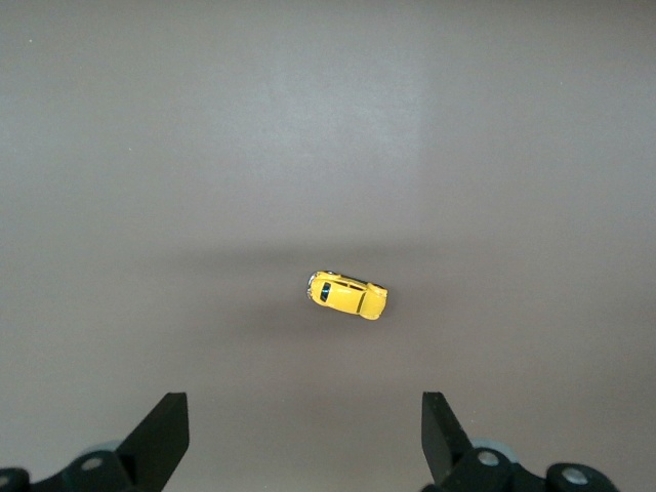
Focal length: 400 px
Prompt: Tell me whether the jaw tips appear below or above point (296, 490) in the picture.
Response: above

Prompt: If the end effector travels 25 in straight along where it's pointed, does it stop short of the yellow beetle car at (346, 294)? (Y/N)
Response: N

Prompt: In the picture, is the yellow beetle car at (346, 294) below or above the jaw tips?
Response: above

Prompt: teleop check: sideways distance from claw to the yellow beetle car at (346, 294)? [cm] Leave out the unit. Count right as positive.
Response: 3.0

